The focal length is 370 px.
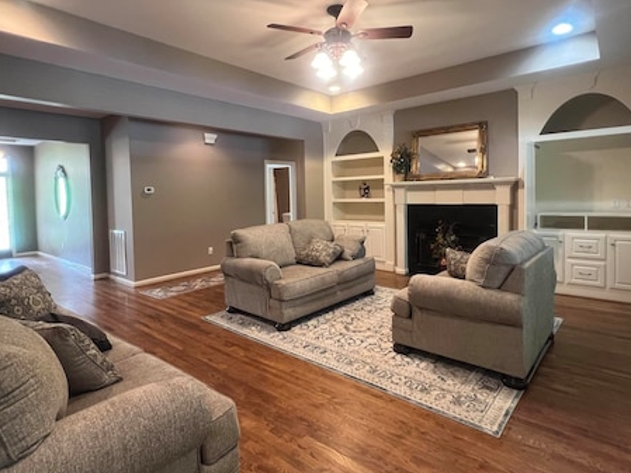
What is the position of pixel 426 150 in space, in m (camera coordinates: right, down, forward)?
(1.71, -1.34, 5.67)

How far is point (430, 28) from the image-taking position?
3.59 meters

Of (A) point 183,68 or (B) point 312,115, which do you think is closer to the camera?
(A) point 183,68

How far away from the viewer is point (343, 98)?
6040 mm

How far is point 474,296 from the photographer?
103 inches

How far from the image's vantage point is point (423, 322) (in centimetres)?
290

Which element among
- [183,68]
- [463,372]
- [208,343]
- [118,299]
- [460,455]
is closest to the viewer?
[460,455]

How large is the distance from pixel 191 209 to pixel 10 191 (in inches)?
198

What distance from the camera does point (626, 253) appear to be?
4172 millimetres

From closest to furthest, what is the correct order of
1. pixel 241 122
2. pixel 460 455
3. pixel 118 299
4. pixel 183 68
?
pixel 460 455
pixel 183 68
pixel 118 299
pixel 241 122

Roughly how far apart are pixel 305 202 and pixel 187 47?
3496mm

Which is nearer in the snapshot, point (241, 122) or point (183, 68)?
point (183, 68)

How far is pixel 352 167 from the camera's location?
6956 millimetres

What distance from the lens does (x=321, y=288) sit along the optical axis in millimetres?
3870

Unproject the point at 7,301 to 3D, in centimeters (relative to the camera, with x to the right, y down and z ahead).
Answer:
(-178, 37, 214)

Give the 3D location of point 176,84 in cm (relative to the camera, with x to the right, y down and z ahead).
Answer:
(-173, -190, 444)

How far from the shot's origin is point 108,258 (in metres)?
6.09

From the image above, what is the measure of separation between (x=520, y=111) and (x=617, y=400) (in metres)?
3.61

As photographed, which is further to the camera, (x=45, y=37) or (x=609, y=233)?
(x=609, y=233)

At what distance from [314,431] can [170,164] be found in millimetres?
4801

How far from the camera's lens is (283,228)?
448cm

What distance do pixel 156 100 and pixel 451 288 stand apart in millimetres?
4264

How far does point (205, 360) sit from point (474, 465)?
2.02m
